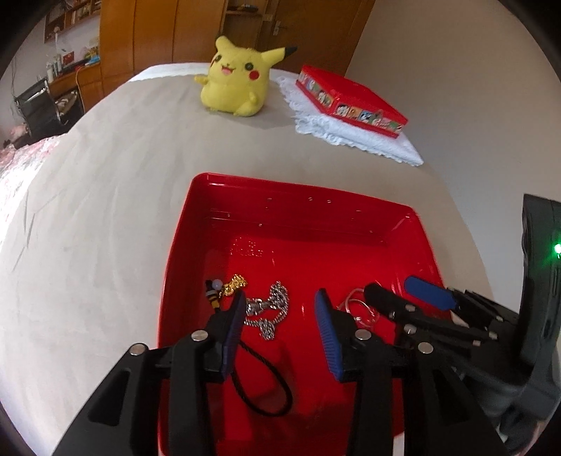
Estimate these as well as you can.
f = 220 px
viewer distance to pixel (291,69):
180.3 cm
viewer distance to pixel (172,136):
29.5 cm
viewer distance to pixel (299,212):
22.8 cm
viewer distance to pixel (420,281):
16.7 cm
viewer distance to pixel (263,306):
19.3 cm
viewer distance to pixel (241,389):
14.9 cm
